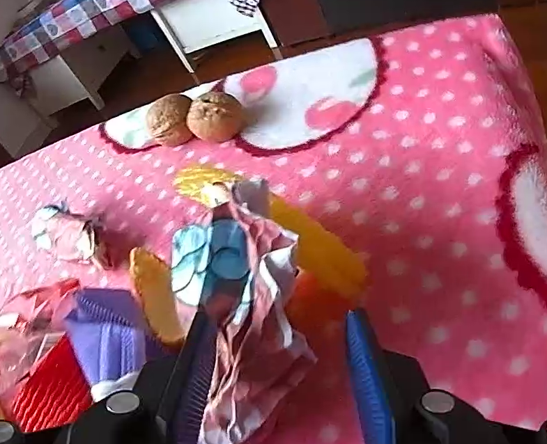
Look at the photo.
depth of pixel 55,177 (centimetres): 35.6
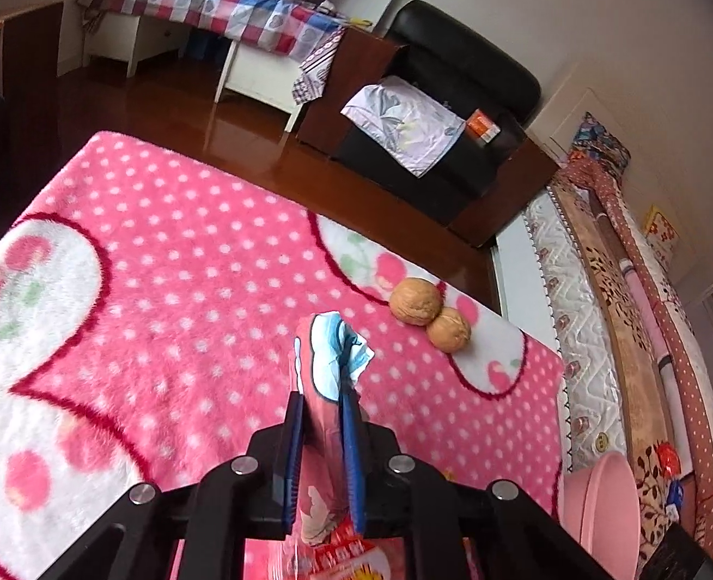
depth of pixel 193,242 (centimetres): 20.6
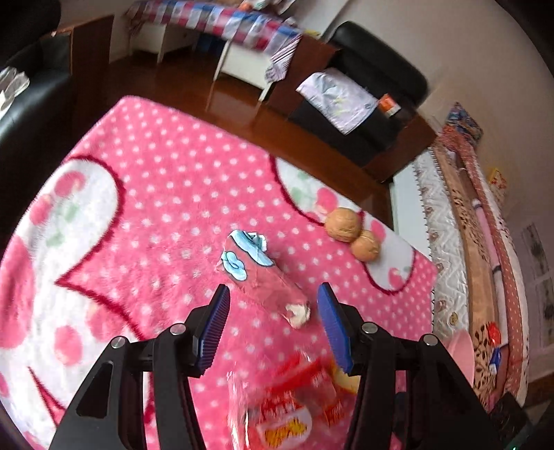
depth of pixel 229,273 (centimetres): 15.2
